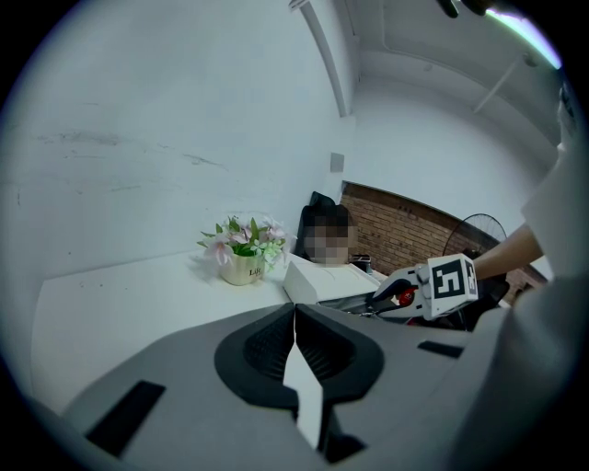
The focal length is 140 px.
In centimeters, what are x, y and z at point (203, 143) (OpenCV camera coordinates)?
(-26.4, -27.2, 31.9)

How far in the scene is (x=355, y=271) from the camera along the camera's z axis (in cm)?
43.6

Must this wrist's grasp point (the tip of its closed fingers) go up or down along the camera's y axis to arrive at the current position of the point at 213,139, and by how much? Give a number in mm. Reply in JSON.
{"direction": "up", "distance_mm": 348}

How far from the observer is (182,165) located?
0.293 meters

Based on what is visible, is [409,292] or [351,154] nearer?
[409,292]

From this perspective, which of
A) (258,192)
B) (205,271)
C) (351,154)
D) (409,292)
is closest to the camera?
(409,292)

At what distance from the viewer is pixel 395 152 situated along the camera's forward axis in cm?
125.9

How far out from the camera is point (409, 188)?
49.65 inches

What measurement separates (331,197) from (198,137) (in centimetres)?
148.8

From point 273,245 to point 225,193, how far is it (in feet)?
1.002

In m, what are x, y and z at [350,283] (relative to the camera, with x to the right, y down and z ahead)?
(0.149, 0.129, 0.347)

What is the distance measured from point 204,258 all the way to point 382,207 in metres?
1.831

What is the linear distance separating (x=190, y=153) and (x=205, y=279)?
34.6 centimetres

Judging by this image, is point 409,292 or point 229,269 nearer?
point 409,292

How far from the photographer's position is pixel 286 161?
726 mm

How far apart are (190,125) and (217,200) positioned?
0.248m

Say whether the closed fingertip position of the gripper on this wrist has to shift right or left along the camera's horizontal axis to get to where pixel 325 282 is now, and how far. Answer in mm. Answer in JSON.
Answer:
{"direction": "right", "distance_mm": 66}

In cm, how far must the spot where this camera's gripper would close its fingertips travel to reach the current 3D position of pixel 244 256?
24.7

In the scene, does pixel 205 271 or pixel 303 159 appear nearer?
pixel 205 271

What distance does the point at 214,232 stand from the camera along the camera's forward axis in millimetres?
470

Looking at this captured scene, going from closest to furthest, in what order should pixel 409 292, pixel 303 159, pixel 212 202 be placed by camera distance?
pixel 409 292 < pixel 212 202 < pixel 303 159

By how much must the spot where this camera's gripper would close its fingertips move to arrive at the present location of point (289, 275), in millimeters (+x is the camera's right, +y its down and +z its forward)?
(-21, 52, 249)

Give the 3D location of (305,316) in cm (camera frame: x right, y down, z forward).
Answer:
(0.7, 5.6, 8.8)

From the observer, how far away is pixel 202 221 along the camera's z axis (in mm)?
414

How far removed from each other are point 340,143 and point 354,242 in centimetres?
122.8

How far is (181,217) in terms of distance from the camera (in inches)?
13.47

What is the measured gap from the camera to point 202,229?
41.9cm
